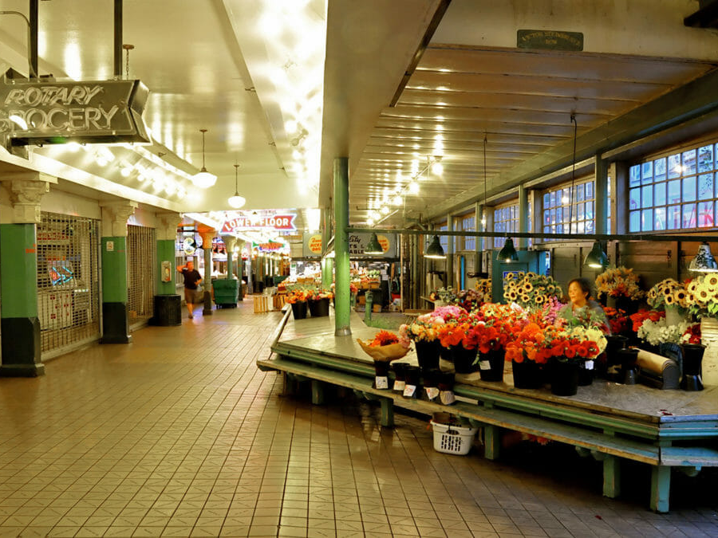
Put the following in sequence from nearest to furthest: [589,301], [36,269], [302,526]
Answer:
[302,526] < [589,301] < [36,269]

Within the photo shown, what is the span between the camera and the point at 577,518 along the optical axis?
143 inches

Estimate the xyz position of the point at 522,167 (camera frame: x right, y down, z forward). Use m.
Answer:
(2.70, -1.68, 9.07)

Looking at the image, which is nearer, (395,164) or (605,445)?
(605,445)

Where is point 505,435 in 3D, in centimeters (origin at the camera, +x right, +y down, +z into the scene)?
(128, 146, 480)

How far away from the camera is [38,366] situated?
327 inches

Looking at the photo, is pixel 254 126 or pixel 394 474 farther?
pixel 254 126

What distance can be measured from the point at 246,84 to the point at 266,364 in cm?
353

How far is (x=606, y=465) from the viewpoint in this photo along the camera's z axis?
3973mm

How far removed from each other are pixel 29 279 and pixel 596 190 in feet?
27.3

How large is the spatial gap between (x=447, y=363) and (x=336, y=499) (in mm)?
1880

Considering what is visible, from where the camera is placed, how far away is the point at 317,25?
13.1 ft

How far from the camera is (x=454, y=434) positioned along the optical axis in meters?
4.84

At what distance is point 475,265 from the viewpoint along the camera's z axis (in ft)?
41.8

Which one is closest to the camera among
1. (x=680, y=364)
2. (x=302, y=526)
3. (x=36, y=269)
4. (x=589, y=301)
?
(x=302, y=526)

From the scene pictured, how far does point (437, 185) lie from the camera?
11529 mm

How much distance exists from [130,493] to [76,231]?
8.36m

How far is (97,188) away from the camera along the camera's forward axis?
992 centimetres

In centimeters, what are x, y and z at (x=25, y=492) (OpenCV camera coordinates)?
(-247, 165, 399)

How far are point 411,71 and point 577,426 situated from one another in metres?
2.89

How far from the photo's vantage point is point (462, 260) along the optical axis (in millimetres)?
14375

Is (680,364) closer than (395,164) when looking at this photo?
Yes

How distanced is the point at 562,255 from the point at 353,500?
6124 mm
